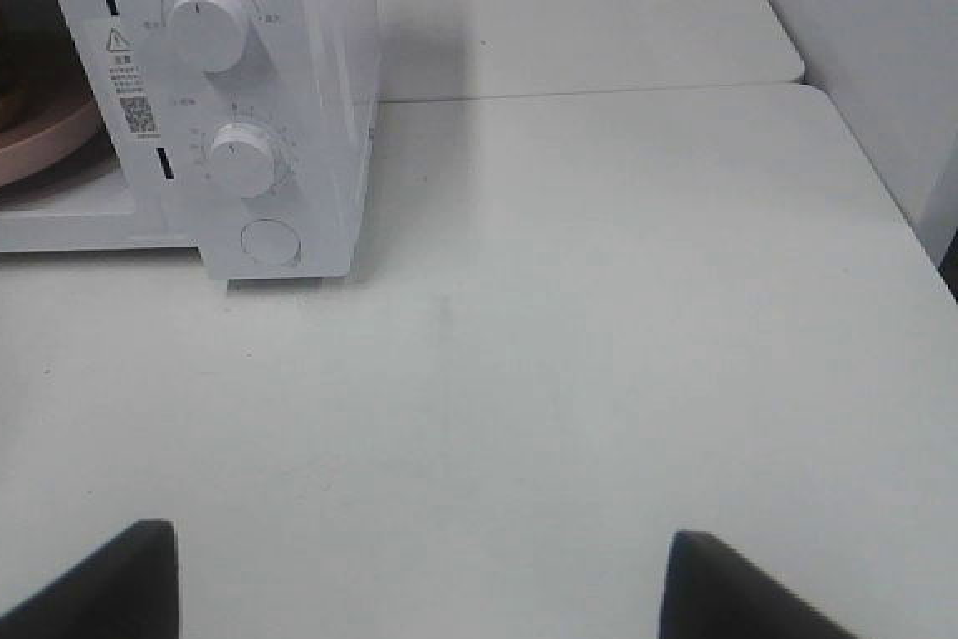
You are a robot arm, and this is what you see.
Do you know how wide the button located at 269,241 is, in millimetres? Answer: About 34 mm
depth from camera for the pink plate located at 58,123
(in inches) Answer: About 21.5 in
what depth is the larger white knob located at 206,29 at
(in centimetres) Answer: About 39.1 cm
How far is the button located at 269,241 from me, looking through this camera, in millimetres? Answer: About 499 mm
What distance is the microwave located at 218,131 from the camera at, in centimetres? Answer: About 44.5 cm
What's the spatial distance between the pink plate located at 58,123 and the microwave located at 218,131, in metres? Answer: About 0.168 m
